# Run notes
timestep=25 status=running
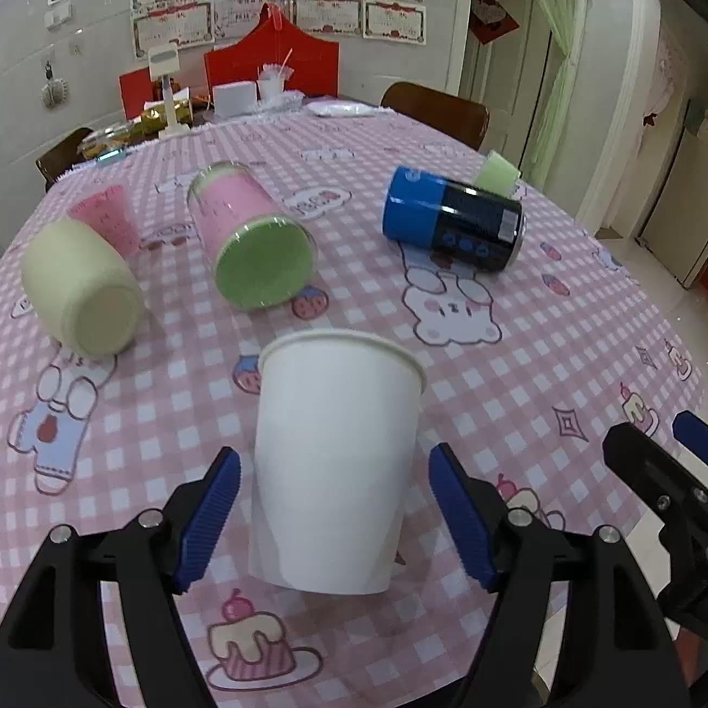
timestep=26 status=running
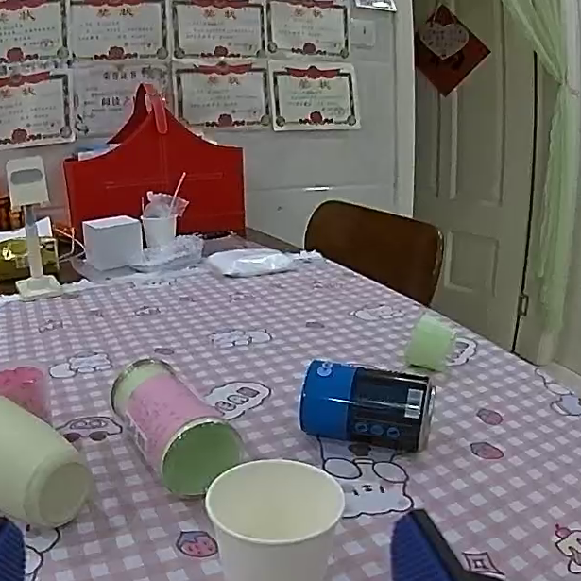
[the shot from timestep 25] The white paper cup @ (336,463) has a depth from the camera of 10 cm.
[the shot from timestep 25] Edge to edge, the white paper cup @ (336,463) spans 6 cm.
